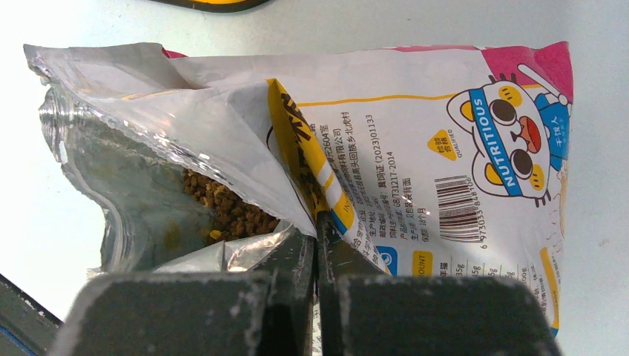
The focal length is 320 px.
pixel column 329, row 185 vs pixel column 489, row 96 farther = Pixel column 489, row 96
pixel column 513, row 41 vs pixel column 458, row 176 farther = Pixel column 513, row 41
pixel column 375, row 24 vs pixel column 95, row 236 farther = Pixel column 95, row 236
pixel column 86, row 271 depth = 38.6 centimeters
